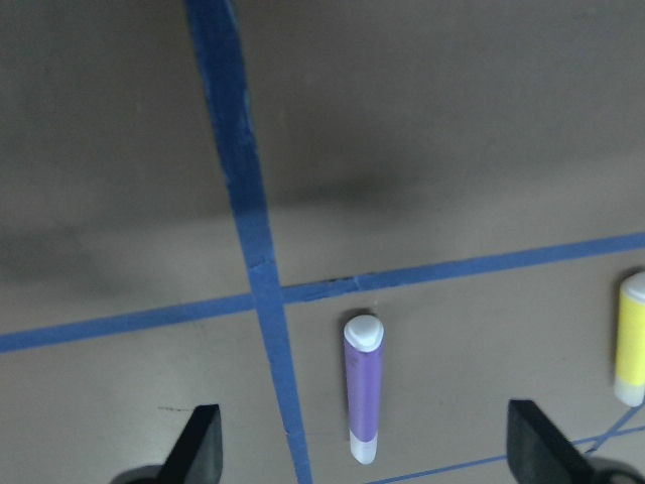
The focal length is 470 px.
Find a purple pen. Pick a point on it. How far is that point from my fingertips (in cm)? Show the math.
Where the fingertips would meet: pixel (361, 411), depth ≈ 16.0 cm
Purple pen: pixel (364, 330), depth ≈ 17.5 cm
Forward = object depth - fingertip depth = 17.5 - 16.0 = 1.5 cm
Right of the fingertips ≈ 0.2 cm
Down from the fingertips ≈ -2.5 cm
Distance = √(forward² + right² + down²) = √(1.5² + 0.2² + (-2.5)²) = 2.9 cm
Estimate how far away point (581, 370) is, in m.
0.259
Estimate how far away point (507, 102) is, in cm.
12.5
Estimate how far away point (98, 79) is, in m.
0.101
